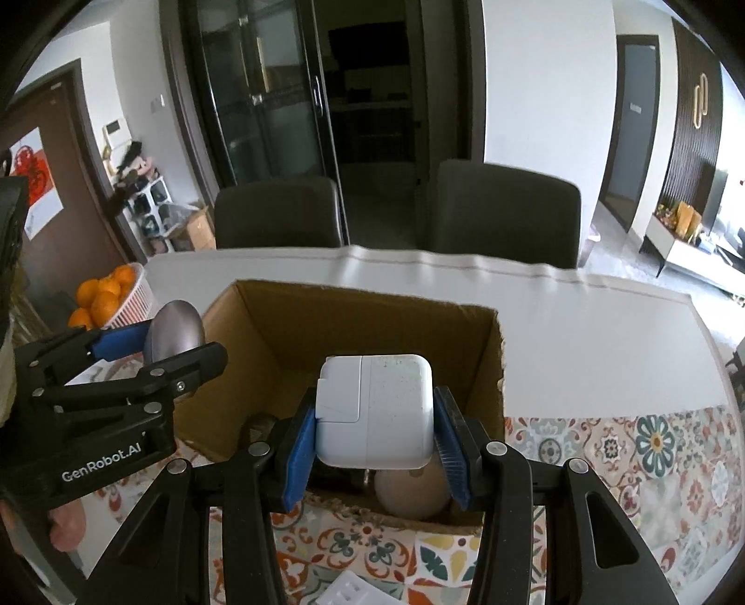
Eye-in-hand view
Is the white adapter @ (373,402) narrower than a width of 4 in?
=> Yes
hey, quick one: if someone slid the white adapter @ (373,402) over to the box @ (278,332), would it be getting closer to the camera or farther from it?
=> Farther
